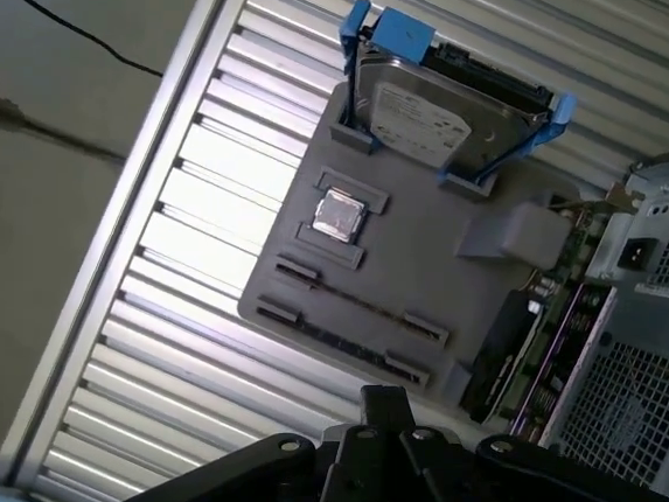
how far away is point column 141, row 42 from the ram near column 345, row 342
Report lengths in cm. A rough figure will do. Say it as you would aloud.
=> One hundred ten centimetres.
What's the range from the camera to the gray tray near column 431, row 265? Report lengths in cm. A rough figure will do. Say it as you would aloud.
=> Thirty-six centimetres.
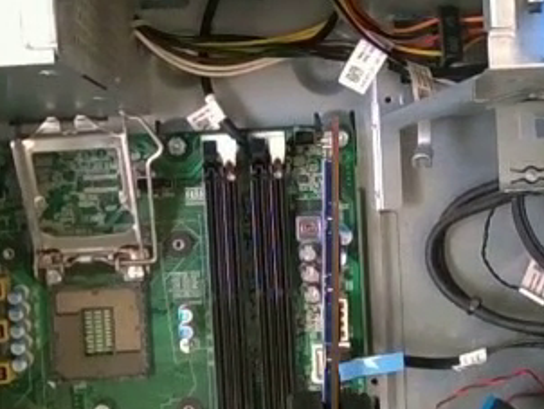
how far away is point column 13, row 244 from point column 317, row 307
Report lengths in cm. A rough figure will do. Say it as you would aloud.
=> Fourteen centimetres.
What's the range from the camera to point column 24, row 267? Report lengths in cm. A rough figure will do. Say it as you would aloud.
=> Thirty-two centimetres.
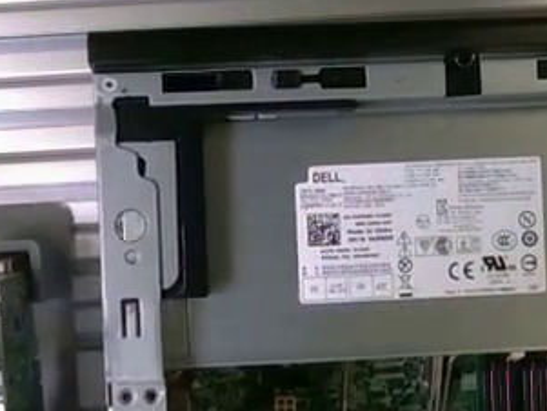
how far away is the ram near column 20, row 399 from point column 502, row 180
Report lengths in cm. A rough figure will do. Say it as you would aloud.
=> Twenty-one centimetres.
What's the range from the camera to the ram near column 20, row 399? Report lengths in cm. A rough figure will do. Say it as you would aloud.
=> Thirty centimetres.
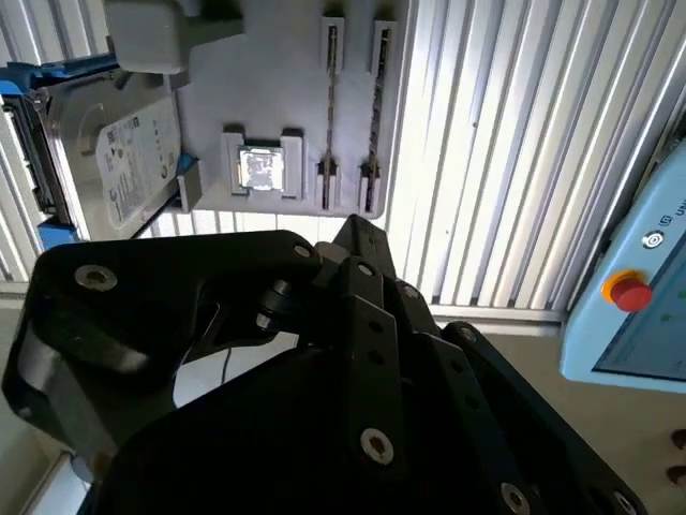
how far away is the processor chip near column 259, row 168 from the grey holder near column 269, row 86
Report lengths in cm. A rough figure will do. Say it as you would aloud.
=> Six centimetres.
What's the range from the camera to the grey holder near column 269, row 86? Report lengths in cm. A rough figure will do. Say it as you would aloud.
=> Thirty-two centimetres.
